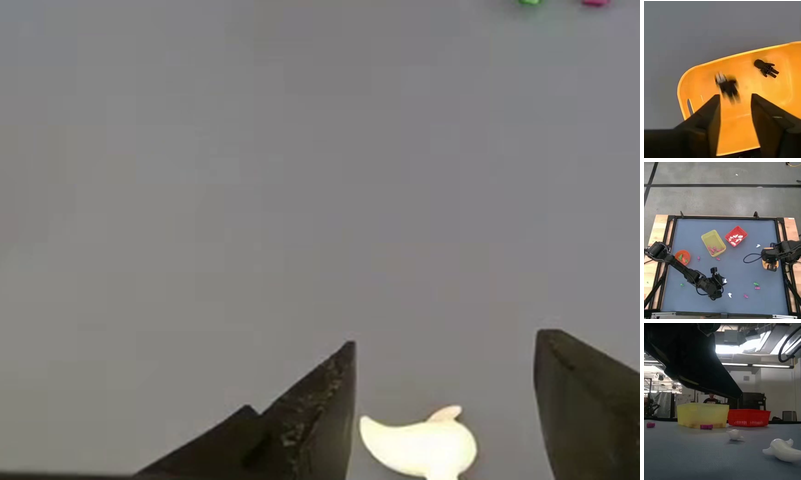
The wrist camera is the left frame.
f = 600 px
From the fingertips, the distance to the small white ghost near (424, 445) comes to 4.9 cm.
